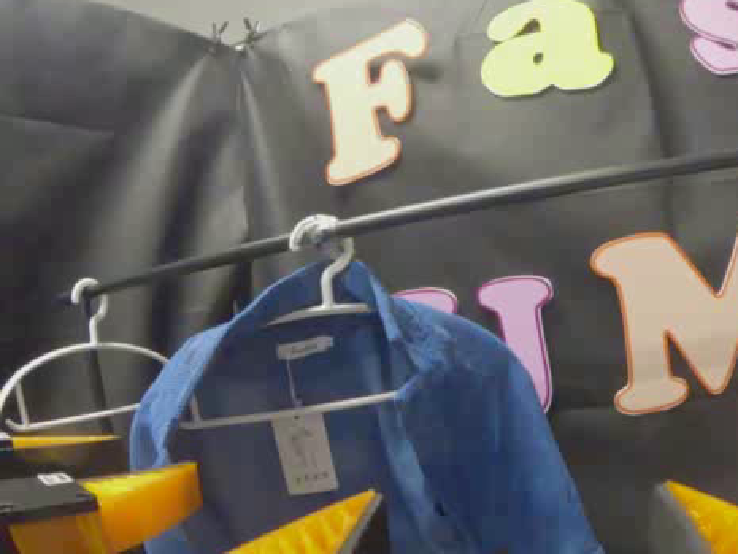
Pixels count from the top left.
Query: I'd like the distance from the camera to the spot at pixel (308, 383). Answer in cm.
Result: 47 cm.
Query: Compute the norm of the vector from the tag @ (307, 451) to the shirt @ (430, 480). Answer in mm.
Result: 118 mm.
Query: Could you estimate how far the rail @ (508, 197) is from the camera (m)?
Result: 0.41 m.
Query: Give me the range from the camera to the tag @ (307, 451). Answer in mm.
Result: 436 mm.
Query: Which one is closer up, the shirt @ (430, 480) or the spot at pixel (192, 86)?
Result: The shirt @ (430, 480).
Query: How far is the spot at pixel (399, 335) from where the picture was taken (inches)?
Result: 17 in.
